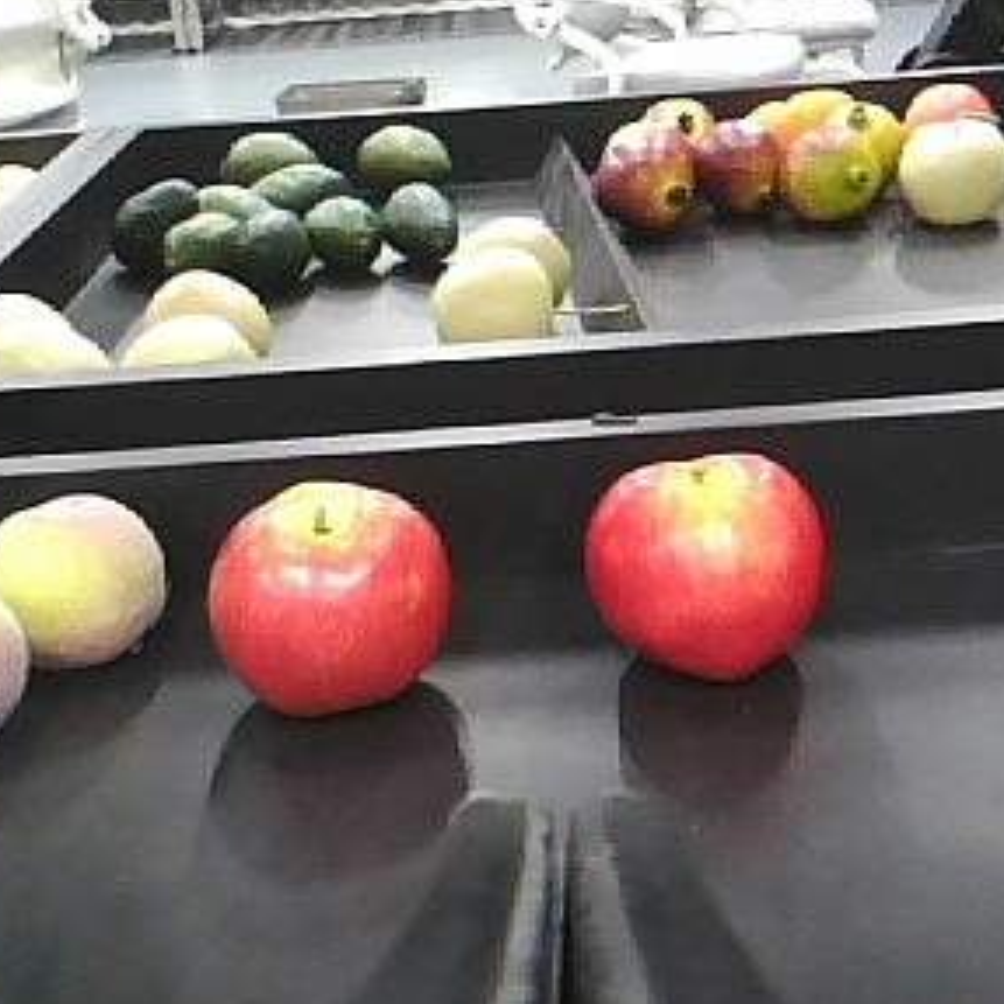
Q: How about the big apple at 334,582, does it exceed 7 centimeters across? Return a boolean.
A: true
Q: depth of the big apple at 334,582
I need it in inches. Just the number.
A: 26.4
